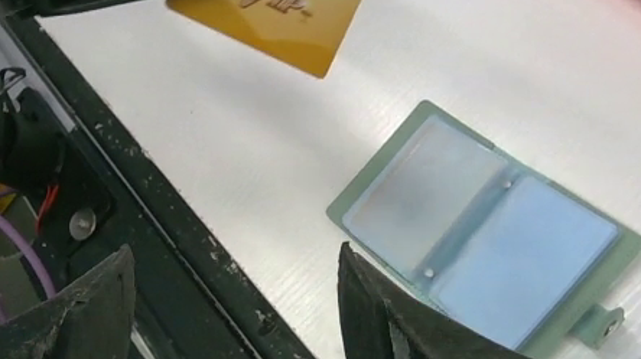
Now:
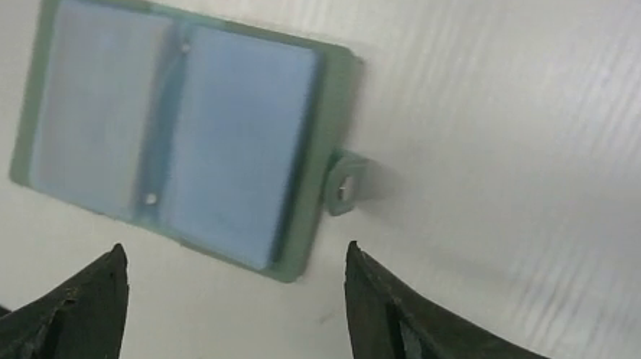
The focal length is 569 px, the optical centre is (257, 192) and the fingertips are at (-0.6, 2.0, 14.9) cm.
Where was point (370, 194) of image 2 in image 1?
[609, 346]
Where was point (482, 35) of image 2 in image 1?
out of view
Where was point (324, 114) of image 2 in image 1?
[598, 276]
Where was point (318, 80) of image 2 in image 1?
[608, 250]
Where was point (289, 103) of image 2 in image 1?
[578, 256]
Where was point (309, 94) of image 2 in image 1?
[597, 257]
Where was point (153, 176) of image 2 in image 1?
[439, 259]
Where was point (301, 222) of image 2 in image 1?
[543, 343]
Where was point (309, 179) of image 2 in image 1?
[566, 316]
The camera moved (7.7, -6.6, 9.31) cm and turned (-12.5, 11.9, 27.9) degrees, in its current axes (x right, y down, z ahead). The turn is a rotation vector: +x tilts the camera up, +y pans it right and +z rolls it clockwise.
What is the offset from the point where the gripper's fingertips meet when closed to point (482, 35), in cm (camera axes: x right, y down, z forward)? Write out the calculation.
In image 1: out of view, so can't triangulate
Depth ≈ 22.3 cm
Right of the camera = (x - centre x) * depth / focal length = (482 - 257) * 22.3 / 569 = 8.8 cm
Down from the camera = (y - centre y) * depth / focal length = (35 - 192) * 22.3 / 569 = -6.2 cm
From the fingertips = (right, down, depth) - fingertips = (8.8, -6.2, 22.3) - (-0.6, 2.0, 14.9) = (9.4, -8.2, 7.4) cm
Between the fingers? no
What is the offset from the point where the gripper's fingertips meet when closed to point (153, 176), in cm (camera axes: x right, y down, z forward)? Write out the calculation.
In image 1: (439, 259)
Lens distortion: small
Corrected for the turn = (439, 259) rotated by (12.5, -11.9, -27.9) degrees = (301, 76)
Shift in x = 301 - 153 = 148 px
Pixels from centre = 301 - 257 = 44 px
Depth = (focal length * move right - pixels from centre * move ahead) / shift = (569 * 7.7 - 44 * 9.31) / 148 = (4381.3 - 409.64) / 148 = 3971.66 / 148 = 26.8 cm
Right of the camera = (x - centre x) * depth / focal length = (153 - 257) * 26.8 / 569 = -4.9 cm
Down from the camera = (y - centre y) * depth / focal length = (176 - 192) * 26.8 / 569 = -0.8 cm
From the fingertips = (right, down, depth) - fingertips = (-4.9, -0.8, 26.8) - (-0.6, 2.0, 14.9) = (-4.3, -2.8, 11.9) cm
Between the fingers? no
